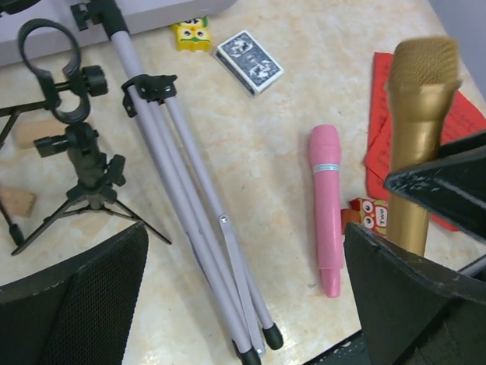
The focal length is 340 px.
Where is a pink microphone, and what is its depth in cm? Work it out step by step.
Pixel: (324, 138)
Edge pixels: (324, 125), (328, 296)
Size in pixels = √((328 - 324)² + (296 - 125)²) = 171 px
Physical size ≈ 23.3 cm
Depth = focal length × physical size / size in pixels = 340 × 23.3 / 171 = 46.3 cm
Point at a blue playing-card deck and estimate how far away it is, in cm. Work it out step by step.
Pixel: (241, 54)
Edge pixels: (228, 40), (270, 85)
Size in pixels = √((270 - 228)² + (85 - 40)²) = 62 px
Physical size ≈ 9.1 cm
Depth = focal length × physical size / size in pixels = 340 × 9.1 / 62 = 49.9 cm
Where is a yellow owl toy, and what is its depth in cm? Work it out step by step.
Pixel: (193, 38)
Edge pixels: (176, 39), (208, 33)
Size in pixels = √((208 - 176)² + (39 - 33)²) = 33 px
Physical size ≈ 4.9 cm
Depth = focal length × physical size / size in pixels = 340 × 4.9 / 33 = 50.5 cm
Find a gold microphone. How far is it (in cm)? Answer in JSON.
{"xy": [423, 85], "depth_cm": 22.6}
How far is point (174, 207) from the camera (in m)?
0.343
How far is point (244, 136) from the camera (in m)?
0.475
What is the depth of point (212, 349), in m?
0.377
